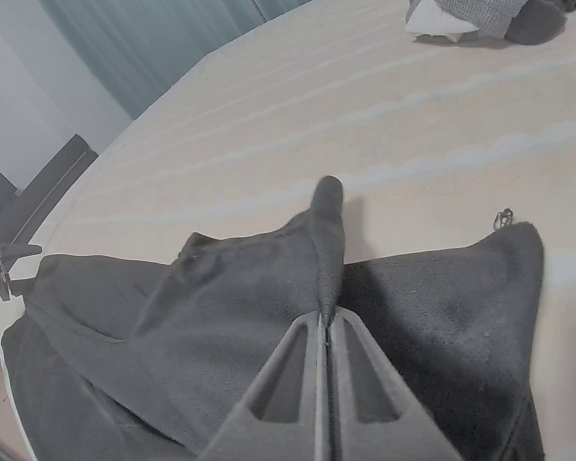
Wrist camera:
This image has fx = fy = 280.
<question>is the spot at x=85, y=89 behind the spot at x=261, y=115 depth-wise
True or false?</question>
<answer>true</answer>
<question>is the spot at x=219, y=11 behind the spot at x=351, y=159 depth-wise
True or false?</question>
<answer>true</answer>
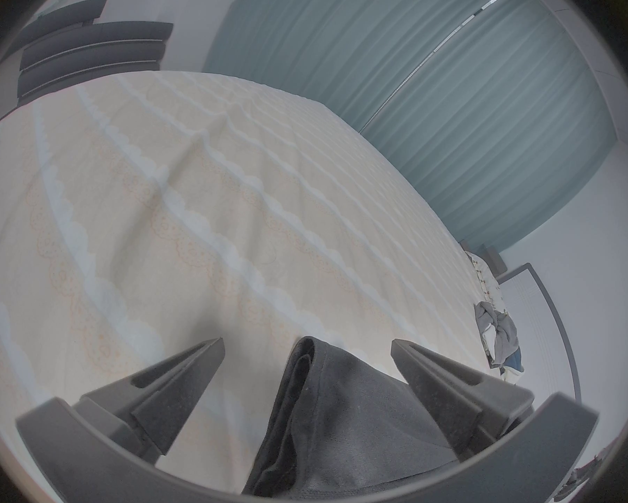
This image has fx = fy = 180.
<question>is the spot at x=426, y=276 behind the spot at x=207, y=305 depth-wise
True or false?</question>
<answer>true</answer>
<question>is the spot at x=438, y=135 behind the spot at x=245, y=391 depth-wise
True or false?</question>
<answer>true</answer>
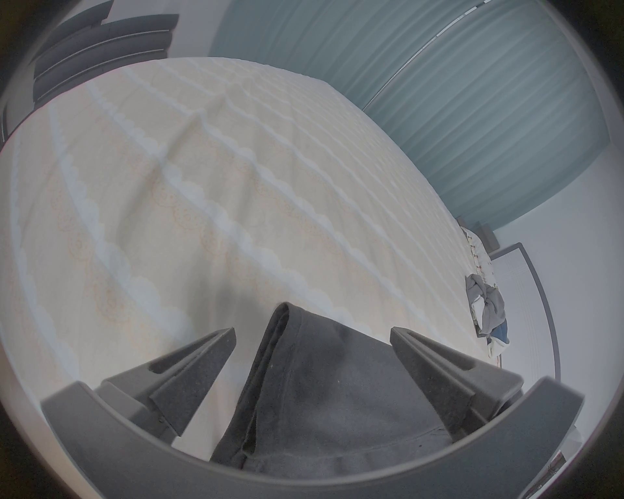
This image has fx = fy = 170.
<question>is the spot at x=329, y=216 behind the spot at x=197, y=223 depth-wise
True or false?</question>
<answer>true</answer>
<question>is the spot at x=236, y=225 behind the spot at x=354, y=312 depth-wise
True or false?</question>
<answer>false</answer>
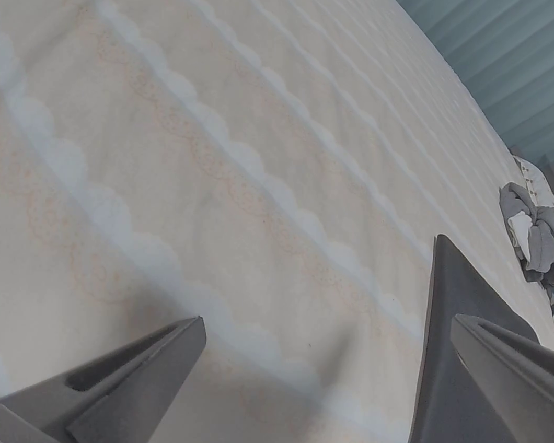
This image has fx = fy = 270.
<question>is the spot at x=509, y=231 behind the spot at x=378, y=234 depth-wise
True or false?</question>
<answer>true</answer>
<question>is the spot at x=455, y=283 behind the spot at x=229, y=333 depth-wise
True or false?</question>
<answer>true</answer>
